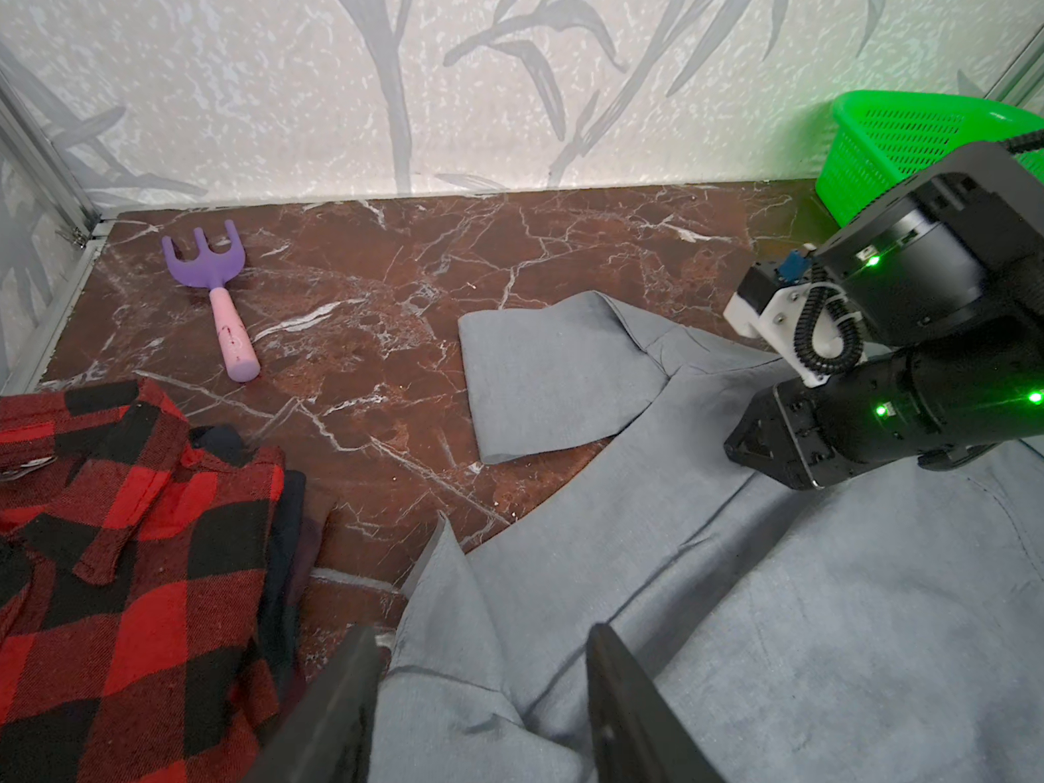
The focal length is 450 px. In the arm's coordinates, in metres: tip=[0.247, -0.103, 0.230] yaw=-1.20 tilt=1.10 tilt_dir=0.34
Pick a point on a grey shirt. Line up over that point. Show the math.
Grey shirt: at (872, 634)
Where the gripper would land: (455, 716)
Offset right in the picture ≈ 0.283 m
Offset up in the picture ≈ 0.040 m
Picture right, in the arm's axes = (cos(yaw), sin(yaw)) = (cos(-1.20), sin(-1.20)) = (0.362, -0.932)
Picture up, in the arm's axes = (-sin(yaw), cos(yaw)) = (0.932, 0.362)
Move = offset right × picture right + offset up × picture up = 0.283 × (0.362, -0.932) + 0.040 × (0.932, 0.362) = (0.140, -0.249) m
Goal = tip + move = (0.247, -0.103) + (0.140, -0.249) = (0.387, -0.352) m
Distance to move = √(0.140² + (-0.249)²) = 0.286 m
Already lined up (within 0.02 m)? 0.286 ≥ 0.02, so no
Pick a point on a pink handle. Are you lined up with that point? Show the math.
Pink handle: at (235, 344)
Where the gripper would land: (455, 716)
Offset right in the picture ≈ -0.199 m
Offset up in the picture ≈ 0.253 m
Picture right, in the arm's axes = (cos(yaw), sin(yaw)) = (cos(-1.20), sin(-1.20)) = (0.362, -0.932)
Picture up, in the arm's axes = (-sin(yaw), cos(yaw)) = (0.932, 0.362)
Move = offset right × picture right + offset up × picture up = -0.199 × (0.362, -0.932) + 0.253 × (0.932, 0.362) = (0.164, 0.277) m
Goal = tip + move = (0.247, -0.103) + (0.164, 0.277) = (0.411, 0.174) m
Distance to move = √(0.164² + 0.277²) = 0.322 m
Lined up (within 0.02 m)? 0.322 ≥ 0.02, so no
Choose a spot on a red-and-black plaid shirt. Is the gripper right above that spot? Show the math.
Red-and-black plaid shirt: at (58, 543)
Where the gripper would land: (455, 716)
Offset right in the picture ≈ -0.217 m
Offset up in the picture ≈ 0.071 m
Picture right, in the arm's axes = (cos(yaw), sin(yaw)) = (cos(-1.20), sin(-1.20)) = (0.362, -0.932)
Picture up, in the arm's axes = (-sin(yaw), cos(yaw)) = (0.932, 0.362)
Move = offset right × picture right + offset up × picture up = -0.217 × (0.362, -0.932) + 0.071 × (0.932, 0.362) = (-0.012, 0.228) m
Goal = tip + move = (0.247, -0.103) + (-0.012, 0.228) = (0.235, 0.125) m
Distance to move = √((-0.012)² + 0.228²) = 0.228 m
Lined up (within 0.02 m)? 0.228 ≥ 0.02, so no
